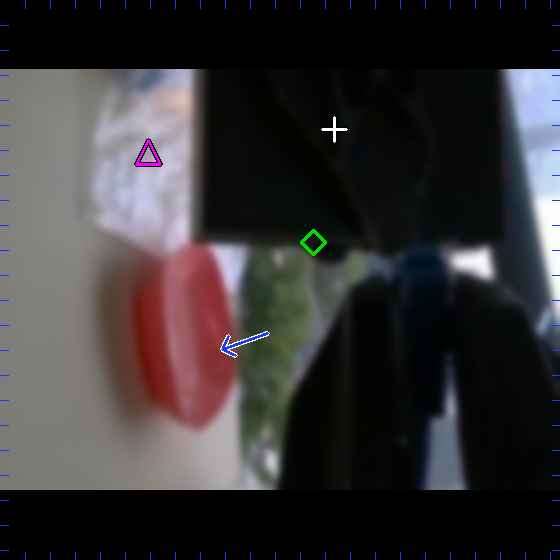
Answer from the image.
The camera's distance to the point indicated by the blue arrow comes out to 0.56 m.
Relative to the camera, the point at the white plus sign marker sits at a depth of 0.08 m.
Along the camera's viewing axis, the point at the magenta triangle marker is 0.45 m out.
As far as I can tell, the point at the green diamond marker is 0.10 m from the camera.
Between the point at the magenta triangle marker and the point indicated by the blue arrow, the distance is 0.22 m.
